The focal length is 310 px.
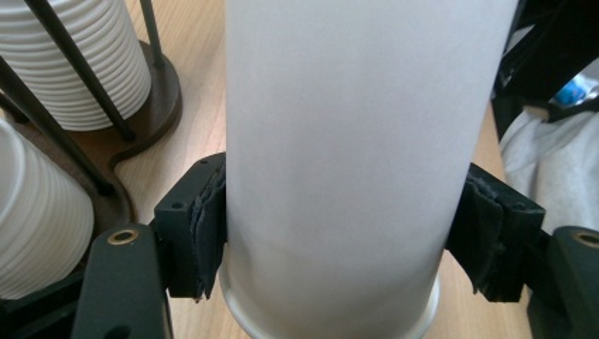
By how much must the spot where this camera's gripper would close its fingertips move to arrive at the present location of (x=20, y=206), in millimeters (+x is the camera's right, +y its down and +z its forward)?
(-114, 6, 0)

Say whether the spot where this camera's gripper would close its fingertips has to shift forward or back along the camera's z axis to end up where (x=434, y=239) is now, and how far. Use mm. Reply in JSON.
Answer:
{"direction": "back", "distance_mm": 40}

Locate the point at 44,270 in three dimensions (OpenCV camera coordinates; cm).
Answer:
(-11.7, 4.6, 14.0)

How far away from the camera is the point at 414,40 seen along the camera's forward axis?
0.163ft

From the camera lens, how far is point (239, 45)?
61 mm

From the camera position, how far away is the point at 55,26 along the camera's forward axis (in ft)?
0.396

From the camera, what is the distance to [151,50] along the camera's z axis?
216 mm

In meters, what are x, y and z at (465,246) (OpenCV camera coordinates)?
(0.045, 0.021, 0.083)

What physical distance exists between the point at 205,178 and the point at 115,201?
128mm

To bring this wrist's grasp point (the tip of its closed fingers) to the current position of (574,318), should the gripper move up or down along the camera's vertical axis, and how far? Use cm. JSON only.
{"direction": "down", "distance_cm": 1.8}

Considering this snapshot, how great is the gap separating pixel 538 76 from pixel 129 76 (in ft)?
1.533

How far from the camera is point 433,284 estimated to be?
0.088 metres

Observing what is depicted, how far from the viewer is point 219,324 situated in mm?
170

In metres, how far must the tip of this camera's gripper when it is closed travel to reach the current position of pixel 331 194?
0.052

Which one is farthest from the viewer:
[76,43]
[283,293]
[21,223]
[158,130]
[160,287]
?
[158,130]

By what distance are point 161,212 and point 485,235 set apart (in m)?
0.078

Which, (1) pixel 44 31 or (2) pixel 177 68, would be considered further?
(2) pixel 177 68

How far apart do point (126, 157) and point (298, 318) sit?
17.3 centimetres

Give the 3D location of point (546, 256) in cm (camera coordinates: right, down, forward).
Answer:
(5.4, 1.9, 6.6)

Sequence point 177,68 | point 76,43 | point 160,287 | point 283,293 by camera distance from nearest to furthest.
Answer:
1. point 160,287
2. point 283,293
3. point 76,43
4. point 177,68

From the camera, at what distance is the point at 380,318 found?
7.8 centimetres

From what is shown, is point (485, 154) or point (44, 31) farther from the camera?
point (485, 154)

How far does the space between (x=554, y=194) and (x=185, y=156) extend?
272 mm

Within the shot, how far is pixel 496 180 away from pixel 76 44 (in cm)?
18.3

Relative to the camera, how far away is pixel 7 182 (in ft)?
0.359

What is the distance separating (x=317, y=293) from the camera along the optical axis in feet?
0.240

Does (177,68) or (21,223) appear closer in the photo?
(21,223)
